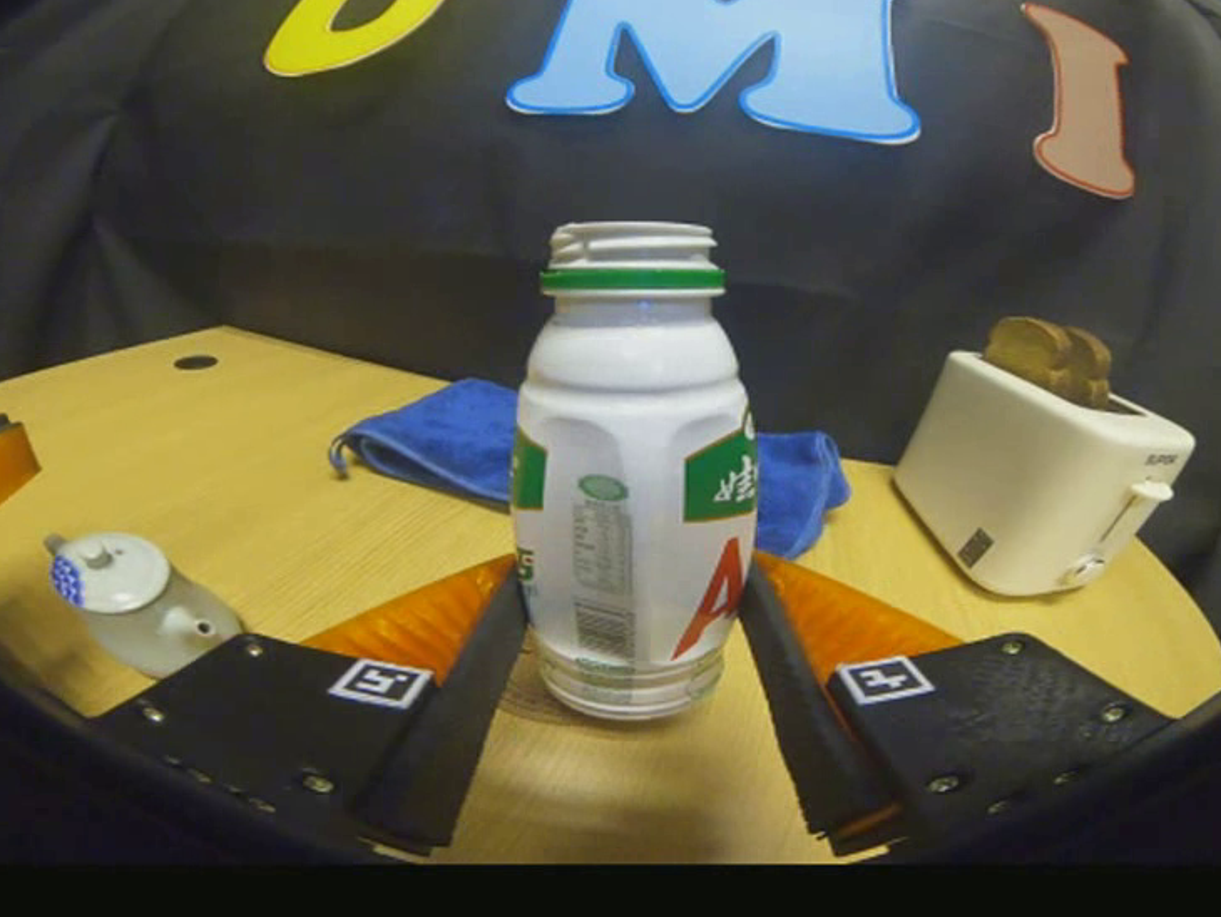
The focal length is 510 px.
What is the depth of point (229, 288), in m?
0.584
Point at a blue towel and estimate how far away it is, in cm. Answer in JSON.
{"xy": [437, 442], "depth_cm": 34.7}
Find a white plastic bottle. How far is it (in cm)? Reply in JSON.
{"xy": [638, 450], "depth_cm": 9.9}
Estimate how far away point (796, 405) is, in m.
0.472
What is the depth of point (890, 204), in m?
0.359
